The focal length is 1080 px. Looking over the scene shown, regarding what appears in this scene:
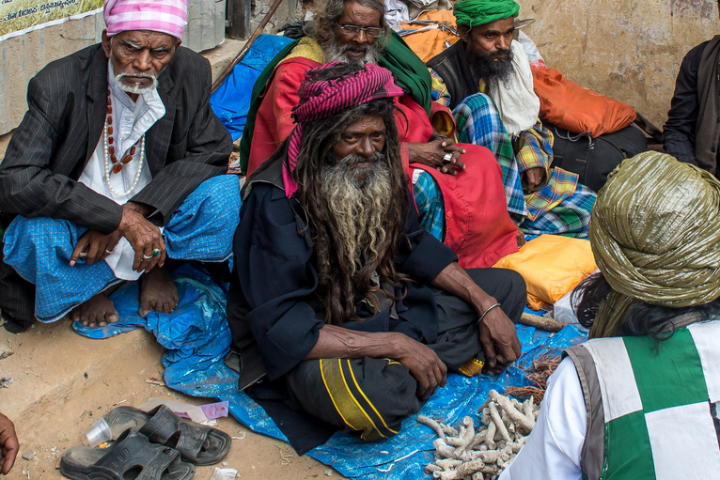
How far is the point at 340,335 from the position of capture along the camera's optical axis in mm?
3898

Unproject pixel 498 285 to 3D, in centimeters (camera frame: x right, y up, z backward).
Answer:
(58, -19, -450)

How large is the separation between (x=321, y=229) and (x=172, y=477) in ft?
3.24

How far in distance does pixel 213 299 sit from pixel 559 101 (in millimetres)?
2502

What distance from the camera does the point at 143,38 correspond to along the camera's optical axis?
4.33m

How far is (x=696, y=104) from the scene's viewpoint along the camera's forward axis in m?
5.50

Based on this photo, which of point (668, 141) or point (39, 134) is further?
point (668, 141)

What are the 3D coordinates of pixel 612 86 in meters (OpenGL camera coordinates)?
(1.63, 0.99, -6.84)

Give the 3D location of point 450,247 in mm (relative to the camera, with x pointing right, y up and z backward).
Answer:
(402, -33, -4760)

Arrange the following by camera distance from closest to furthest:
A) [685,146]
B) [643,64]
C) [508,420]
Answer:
[508,420], [685,146], [643,64]

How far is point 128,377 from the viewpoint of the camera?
4423 mm

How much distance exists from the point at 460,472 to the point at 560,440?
1661 mm

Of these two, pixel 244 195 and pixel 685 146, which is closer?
pixel 244 195

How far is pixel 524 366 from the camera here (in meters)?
4.37

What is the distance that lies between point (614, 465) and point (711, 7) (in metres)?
4.90

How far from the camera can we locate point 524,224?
18.3 ft

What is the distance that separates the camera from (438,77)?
5.70 m

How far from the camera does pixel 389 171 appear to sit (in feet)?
13.2

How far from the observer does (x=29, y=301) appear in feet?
14.4

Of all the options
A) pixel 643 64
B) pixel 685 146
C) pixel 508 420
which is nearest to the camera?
pixel 508 420

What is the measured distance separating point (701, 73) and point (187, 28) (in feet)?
10.3

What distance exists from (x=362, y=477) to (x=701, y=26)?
3921mm

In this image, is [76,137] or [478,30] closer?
[76,137]
